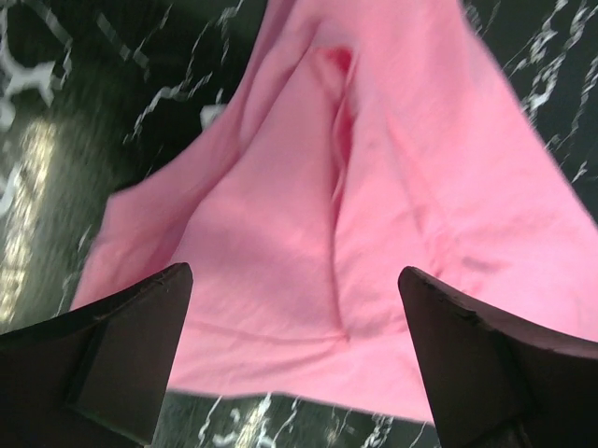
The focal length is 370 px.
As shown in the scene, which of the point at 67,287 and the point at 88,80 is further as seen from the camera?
the point at 67,287

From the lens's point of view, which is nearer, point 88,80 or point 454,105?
point 88,80

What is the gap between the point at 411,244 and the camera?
23.2 cm

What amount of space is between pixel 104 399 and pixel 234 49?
14.8cm

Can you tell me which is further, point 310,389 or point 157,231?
point 310,389

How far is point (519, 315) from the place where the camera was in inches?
12.09

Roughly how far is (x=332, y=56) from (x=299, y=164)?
56mm

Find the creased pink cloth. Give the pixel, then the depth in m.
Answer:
(374, 187), 0.206 m

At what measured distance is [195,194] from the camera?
0.180 m

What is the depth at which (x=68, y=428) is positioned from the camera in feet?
0.244

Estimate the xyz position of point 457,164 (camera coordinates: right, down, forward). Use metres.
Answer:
(0.099, -0.040, 0.229)

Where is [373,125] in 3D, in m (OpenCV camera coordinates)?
(0.039, -0.054, 0.194)

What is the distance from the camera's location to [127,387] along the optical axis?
0.096m

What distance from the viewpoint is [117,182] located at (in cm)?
16.8

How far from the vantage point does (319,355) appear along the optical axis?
22.9cm

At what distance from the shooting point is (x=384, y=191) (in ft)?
0.690

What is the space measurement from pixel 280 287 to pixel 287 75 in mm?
112

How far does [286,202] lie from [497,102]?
146 millimetres
